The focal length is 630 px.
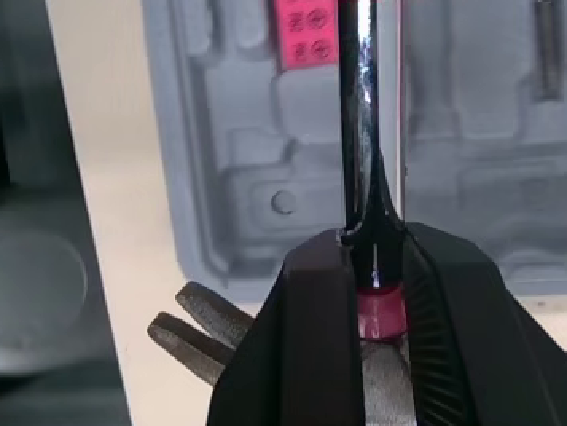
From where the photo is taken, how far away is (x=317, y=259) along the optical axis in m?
0.091

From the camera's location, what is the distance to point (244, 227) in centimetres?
18.8

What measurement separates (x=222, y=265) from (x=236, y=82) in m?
0.053

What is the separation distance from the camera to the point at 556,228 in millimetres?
162

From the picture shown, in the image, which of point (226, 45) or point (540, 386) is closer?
point (540, 386)

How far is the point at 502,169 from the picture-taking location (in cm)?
16.5

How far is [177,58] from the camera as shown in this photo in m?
0.174

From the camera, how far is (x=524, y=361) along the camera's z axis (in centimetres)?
6.4

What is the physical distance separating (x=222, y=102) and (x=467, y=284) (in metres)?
0.119

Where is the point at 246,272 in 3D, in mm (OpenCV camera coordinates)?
(-10, 17, 185)

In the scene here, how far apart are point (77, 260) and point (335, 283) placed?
252 mm

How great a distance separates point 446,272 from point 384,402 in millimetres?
32

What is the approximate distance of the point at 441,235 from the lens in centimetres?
9.6

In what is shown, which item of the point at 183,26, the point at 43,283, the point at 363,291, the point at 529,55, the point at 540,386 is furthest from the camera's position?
the point at 43,283

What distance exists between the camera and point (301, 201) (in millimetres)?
183

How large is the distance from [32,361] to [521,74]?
261 mm

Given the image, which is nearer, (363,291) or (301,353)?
(301,353)

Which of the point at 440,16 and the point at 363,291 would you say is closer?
the point at 363,291

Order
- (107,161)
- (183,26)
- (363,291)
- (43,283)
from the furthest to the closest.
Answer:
1. (43,283)
2. (107,161)
3. (183,26)
4. (363,291)

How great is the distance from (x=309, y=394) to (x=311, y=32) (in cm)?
11.7

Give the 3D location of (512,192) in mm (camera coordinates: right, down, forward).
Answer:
(61, -6, 165)

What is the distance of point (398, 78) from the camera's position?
9.7cm

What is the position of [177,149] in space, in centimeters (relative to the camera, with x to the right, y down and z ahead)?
(-2.9, -1.8, 17.8)
